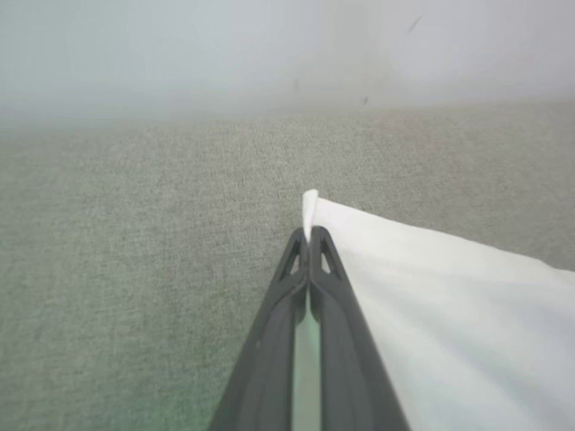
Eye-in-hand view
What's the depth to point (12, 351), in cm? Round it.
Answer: roughly 9cm
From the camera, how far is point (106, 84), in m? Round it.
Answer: roughly 0.28m
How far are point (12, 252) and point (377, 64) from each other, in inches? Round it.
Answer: roughly 14in
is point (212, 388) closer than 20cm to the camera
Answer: yes
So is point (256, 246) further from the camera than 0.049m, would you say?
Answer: yes
